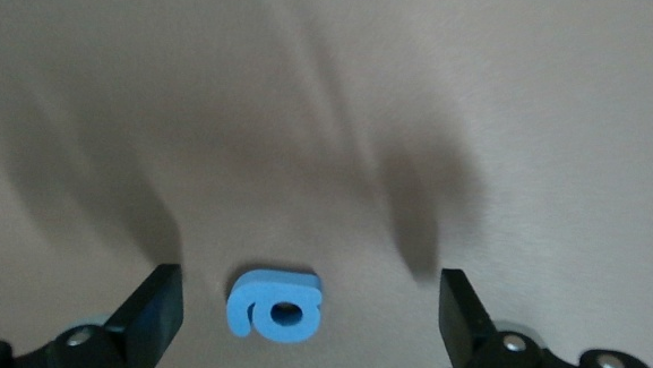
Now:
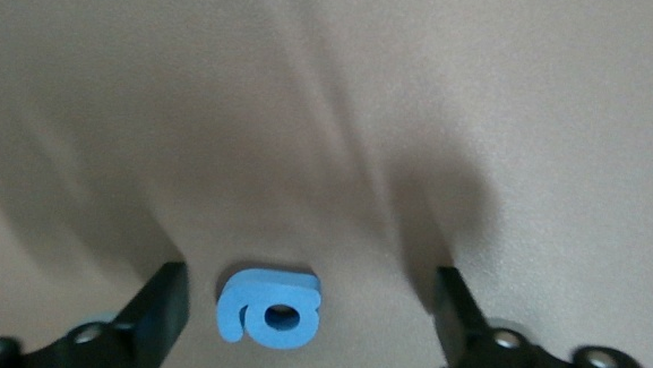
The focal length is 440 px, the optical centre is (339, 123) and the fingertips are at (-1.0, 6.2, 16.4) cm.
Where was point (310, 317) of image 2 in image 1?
[312, 314]
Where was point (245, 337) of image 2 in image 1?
[252, 333]
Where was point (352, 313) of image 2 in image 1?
[351, 309]
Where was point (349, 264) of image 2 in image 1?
[347, 264]
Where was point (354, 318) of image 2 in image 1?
[353, 314]
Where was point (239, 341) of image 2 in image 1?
[247, 336]
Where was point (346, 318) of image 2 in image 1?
[346, 314]
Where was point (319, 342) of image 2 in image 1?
[321, 337]
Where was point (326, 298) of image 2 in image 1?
[327, 296]
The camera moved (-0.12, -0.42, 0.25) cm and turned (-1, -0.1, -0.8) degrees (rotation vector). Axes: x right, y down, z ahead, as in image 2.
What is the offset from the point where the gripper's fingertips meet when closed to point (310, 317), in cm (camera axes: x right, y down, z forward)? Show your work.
In image 1: (312, 314)
Lens distortion: small, but the point shifts too little to triangulate reliably
Depth: about 14.1 cm
Right of the camera = (x - centre x) * depth / focal length = (310 - 339) * 14.1 / 440 = -0.9 cm
Down from the camera = (y - centre y) * depth / focal length = (317 - 123) * 14.1 / 440 = 6.2 cm
From the fingertips = (right, down, depth) - fingertips = (-0.9, 6.2, 14.1) - (-1.0, 6.2, 16.4) = (0.1, 0.0, -2.3) cm
If I closed now, would that point be between the fingertips? yes
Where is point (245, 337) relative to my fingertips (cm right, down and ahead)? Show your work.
In image 1: (252, 333)
Lens distortion: small
Corrected for the turn = (252, 333) rotated by (1, 0.1, 0.8) degrees = (251, 322)
Parallax in y = 322 - 337 = -15 px
Pixels from centre = 322 - 123 = 199 px
Depth = (focal length * move down - pixels from centre * move ahead) / parallax = (440 * (-0.42) - 199 * 0.25) / (-15) = (-184.8 - 49.75) / (-15) = -234.55 / (-15) = 15.6 cm
Right of the camera = (x - centre x) * depth / focal length = (245 - 339) * 15.6 / 440 = -3.3 cm
Down from the camera = (y - centre y) * depth / focal length = (337 - 123) * 15.6 / 440 = 7.6 cm
From the fingertips = (right, down, depth) - fingertips = (-3.3, 7.6, 15.6) - (-1.0, 6.2, 16.4) = (-2.3, 1.4, -0.8) cm
If I closed now, would that point be between the fingertips? maybe
